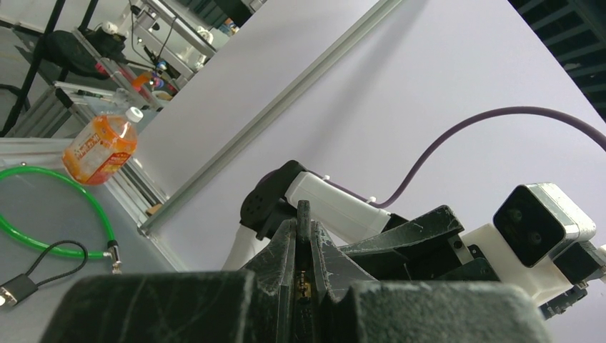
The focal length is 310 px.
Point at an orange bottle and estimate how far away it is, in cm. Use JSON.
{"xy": [99, 150], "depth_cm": 64.4}
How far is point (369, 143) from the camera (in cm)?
68.1
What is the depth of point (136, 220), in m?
0.741
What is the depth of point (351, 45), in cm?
64.5
